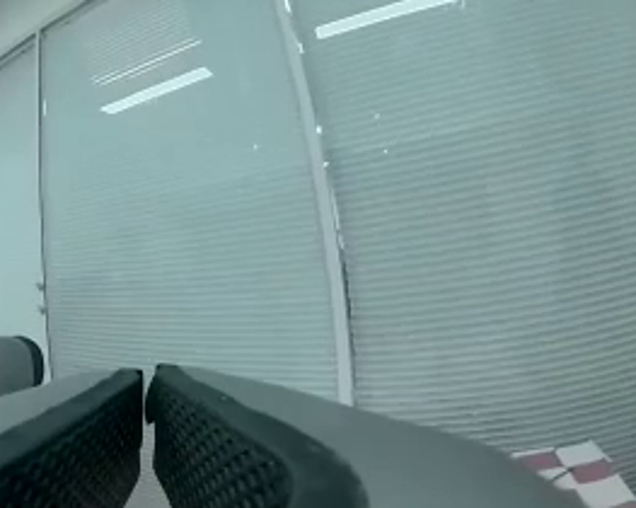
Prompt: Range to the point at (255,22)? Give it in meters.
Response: 0.957 m.

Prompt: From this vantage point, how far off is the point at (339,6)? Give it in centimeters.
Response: 92.3 cm.

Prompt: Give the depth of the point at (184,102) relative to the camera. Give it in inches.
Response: 39.5 in.

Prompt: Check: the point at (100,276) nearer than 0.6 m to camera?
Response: No.

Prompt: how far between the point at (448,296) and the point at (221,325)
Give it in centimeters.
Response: 58.6 cm.

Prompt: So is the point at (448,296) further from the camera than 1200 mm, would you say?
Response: No.

